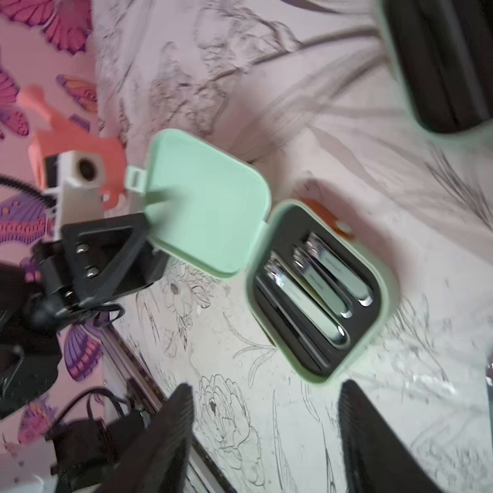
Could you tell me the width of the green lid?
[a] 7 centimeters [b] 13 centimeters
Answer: b
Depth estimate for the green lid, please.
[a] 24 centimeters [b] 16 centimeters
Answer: a
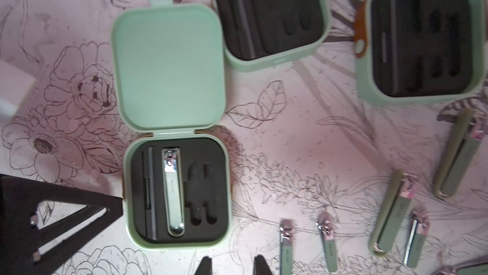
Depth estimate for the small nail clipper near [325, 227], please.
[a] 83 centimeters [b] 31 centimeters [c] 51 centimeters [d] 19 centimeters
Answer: d
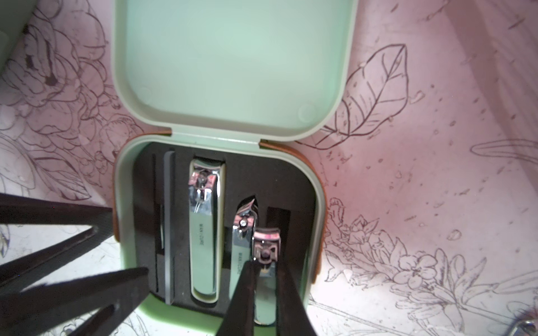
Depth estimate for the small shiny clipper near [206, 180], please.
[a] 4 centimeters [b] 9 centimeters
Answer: b
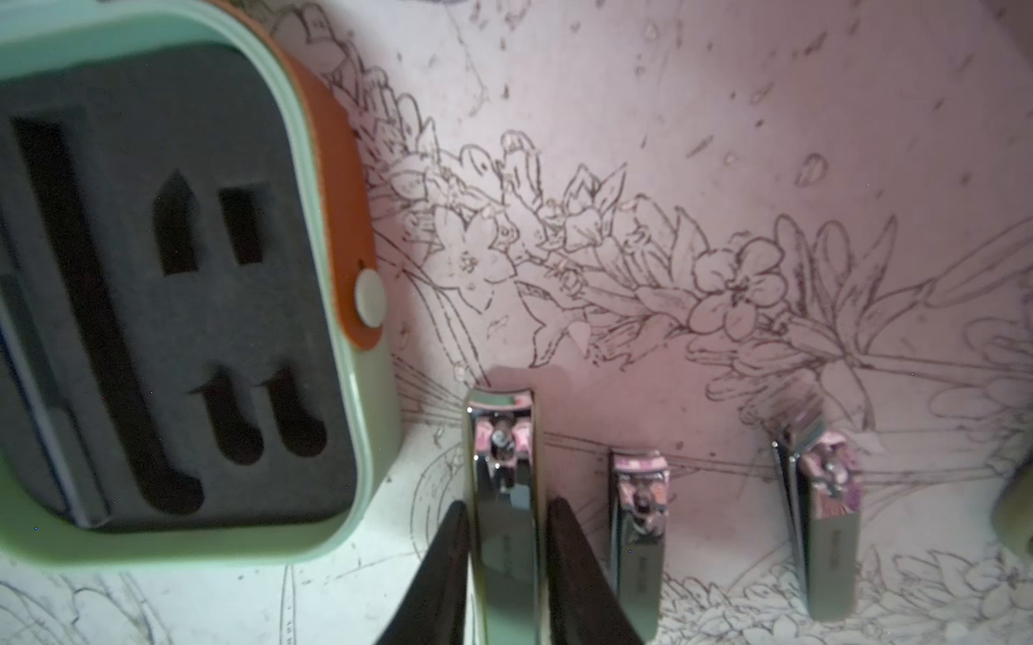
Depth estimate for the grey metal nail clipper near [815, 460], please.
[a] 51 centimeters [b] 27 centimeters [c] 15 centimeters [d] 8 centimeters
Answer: d
